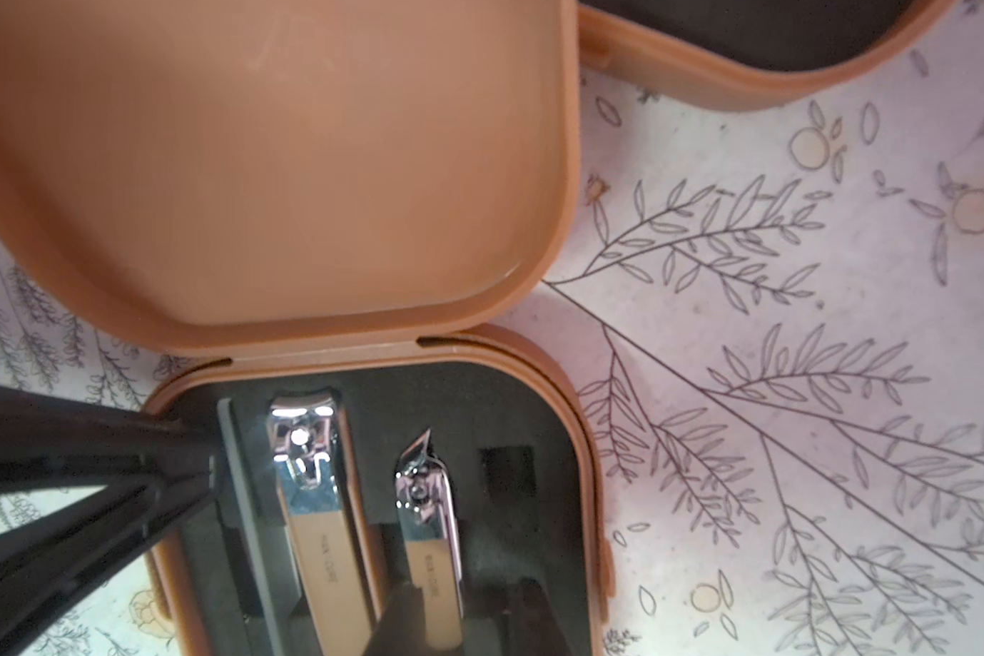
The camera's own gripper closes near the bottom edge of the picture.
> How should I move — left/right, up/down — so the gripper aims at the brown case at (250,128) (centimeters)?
Left by 3.7 cm, then up by 8.2 cm.
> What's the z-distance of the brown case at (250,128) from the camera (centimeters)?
8.1 cm.
